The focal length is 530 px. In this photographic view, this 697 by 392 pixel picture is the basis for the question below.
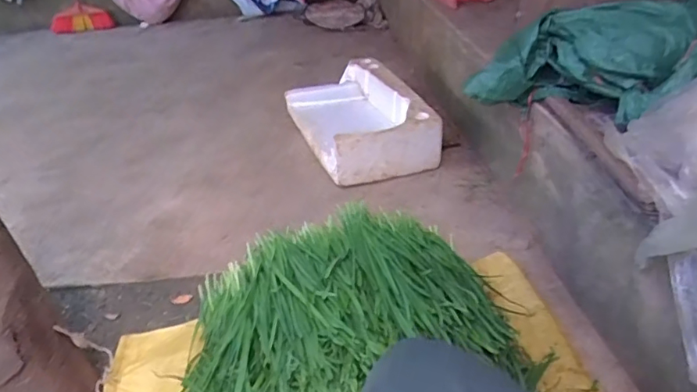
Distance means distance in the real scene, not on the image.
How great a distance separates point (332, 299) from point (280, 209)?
0.794 metres

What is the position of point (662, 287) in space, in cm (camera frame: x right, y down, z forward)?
(50.2, 14.7, 85.5)

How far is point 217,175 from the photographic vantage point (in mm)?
1733

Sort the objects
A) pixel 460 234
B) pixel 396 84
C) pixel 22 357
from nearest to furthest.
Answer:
1. pixel 22 357
2. pixel 460 234
3. pixel 396 84

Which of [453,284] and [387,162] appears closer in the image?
[453,284]

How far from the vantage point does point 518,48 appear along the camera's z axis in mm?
1199

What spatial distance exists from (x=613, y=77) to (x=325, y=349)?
0.791m

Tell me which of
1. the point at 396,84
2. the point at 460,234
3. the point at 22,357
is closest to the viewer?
the point at 22,357

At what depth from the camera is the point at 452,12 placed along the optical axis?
1966mm

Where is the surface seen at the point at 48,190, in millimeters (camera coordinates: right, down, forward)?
(-969, -16, 1729)

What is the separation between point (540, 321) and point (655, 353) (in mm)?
217

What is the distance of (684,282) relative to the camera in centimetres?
76.0

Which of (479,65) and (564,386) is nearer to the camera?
(564,386)

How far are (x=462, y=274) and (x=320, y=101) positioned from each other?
1.182 metres

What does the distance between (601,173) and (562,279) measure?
0.304m

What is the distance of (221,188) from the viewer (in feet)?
5.445

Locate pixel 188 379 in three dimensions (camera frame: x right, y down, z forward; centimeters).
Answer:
(-29.3, 33.7, 97.9)

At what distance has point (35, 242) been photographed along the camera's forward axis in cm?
147.8

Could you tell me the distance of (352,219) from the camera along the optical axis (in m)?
1.015

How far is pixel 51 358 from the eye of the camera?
93.7cm

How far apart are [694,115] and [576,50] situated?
36.1 centimetres

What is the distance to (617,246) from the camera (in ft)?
3.238
